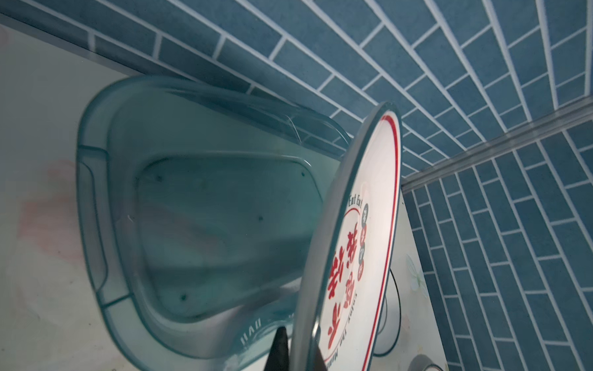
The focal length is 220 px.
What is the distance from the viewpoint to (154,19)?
0.263 metres

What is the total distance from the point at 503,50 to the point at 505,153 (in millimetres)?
327

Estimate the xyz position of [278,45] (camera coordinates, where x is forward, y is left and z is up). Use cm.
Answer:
(30.5, 2.4, 17.0)

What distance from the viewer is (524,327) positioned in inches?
18.80

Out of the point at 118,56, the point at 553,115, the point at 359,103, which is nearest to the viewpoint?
the point at 118,56

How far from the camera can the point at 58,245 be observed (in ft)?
0.607

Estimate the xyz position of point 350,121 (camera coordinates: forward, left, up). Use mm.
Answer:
(457, -107, 117)

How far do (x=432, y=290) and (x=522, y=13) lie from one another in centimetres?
60.2

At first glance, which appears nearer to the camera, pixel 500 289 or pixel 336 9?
pixel 336 9

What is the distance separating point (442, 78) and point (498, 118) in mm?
238

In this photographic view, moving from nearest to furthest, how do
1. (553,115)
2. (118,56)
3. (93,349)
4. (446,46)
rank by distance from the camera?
(93,349)
(118,56)
(446,46)
(553,115)

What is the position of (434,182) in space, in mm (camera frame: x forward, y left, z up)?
(686, -424, 5)

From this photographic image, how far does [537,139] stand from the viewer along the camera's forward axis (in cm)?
52.6

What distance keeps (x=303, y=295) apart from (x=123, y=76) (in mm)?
332

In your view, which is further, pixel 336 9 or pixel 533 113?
pixel 533 113

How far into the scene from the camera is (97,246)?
139 mm

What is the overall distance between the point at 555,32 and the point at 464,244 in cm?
44.9

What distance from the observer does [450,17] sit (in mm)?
298

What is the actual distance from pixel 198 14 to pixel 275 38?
90mm

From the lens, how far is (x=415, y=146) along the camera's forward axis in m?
0.572

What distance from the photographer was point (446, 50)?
13.37 inches

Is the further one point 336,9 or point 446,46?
point 446,46

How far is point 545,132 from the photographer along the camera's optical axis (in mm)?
514
